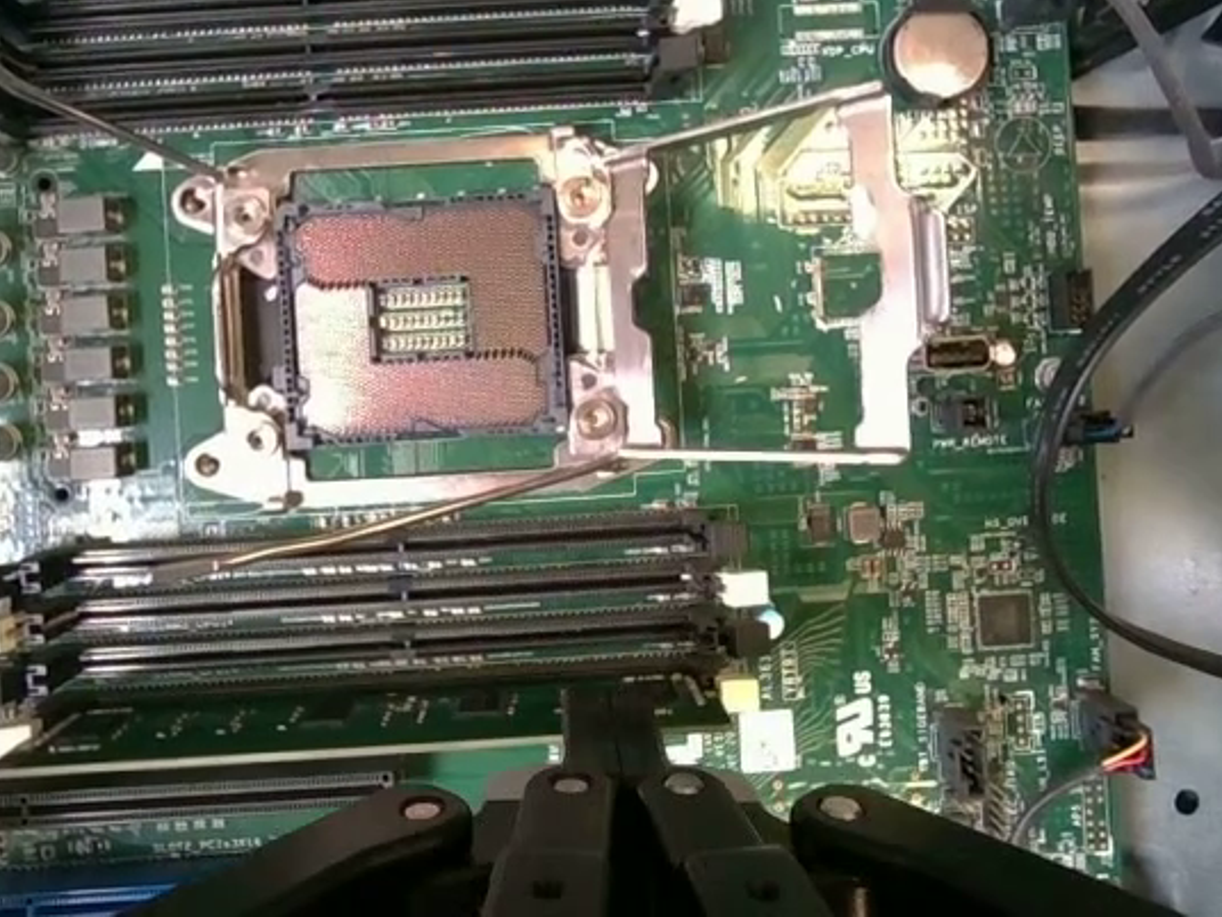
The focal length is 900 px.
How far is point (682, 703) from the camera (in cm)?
17.0
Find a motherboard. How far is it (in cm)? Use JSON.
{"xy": [124, 382], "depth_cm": 19.0}
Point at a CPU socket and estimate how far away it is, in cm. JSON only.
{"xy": [384, 318], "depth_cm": 19.0}
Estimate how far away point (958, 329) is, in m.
0.19
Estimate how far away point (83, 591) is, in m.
0.19
